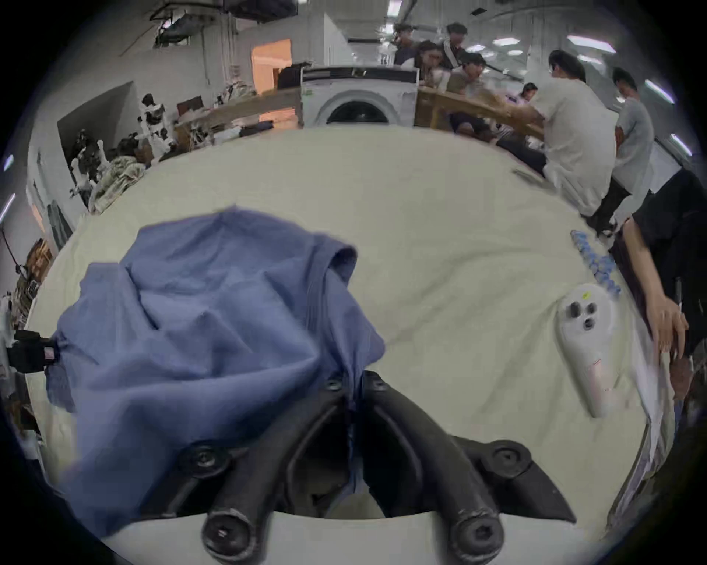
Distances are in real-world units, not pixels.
As the crow flies, point (386, 107) to point (233, 228) is 1.082 meters.
Out of point (329, 130) and point (474, 282), the one further from the camera is point (329, 130).
The distance from the camera to point (444, 380) is 0.117 meters.
The difference in camera distance, point (386, 107) minus point (233, 228), is 0.630 meters.
For point (225, 177) versus point (347, 206), closer to the camera is point (347, 206).
The distance separating point (347, 206) and point (225, 177) is roughly 0.267 meters.
